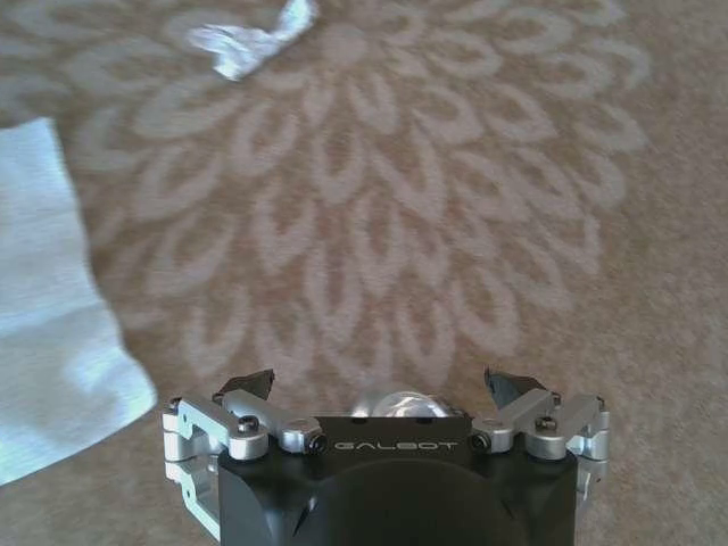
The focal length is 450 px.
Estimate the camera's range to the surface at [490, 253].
298 mm
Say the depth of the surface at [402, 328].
282 mm
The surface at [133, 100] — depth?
265 mm
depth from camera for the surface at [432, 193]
297 mm
